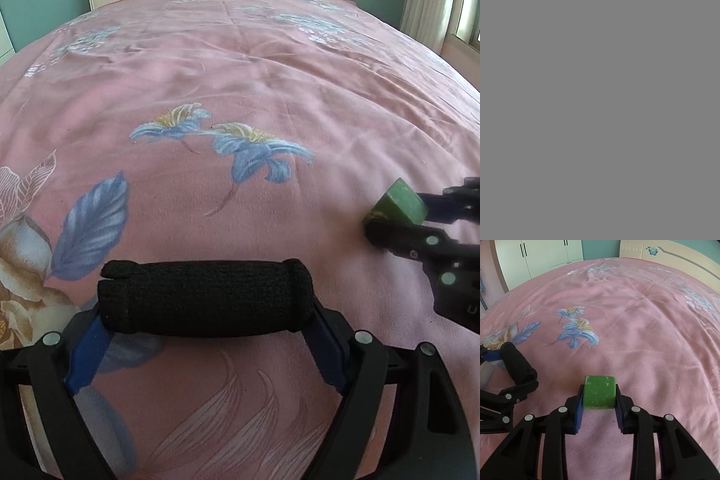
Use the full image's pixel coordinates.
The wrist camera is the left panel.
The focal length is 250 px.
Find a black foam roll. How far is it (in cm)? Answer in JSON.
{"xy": [205, 297], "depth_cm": 9.0}
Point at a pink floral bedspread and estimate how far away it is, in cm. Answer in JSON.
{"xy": [248, 73], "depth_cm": 24.4}
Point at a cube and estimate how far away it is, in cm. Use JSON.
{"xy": [398, 206], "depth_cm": 11.1}
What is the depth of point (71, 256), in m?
0.134
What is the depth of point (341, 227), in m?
0.136
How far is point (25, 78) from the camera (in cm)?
36.9
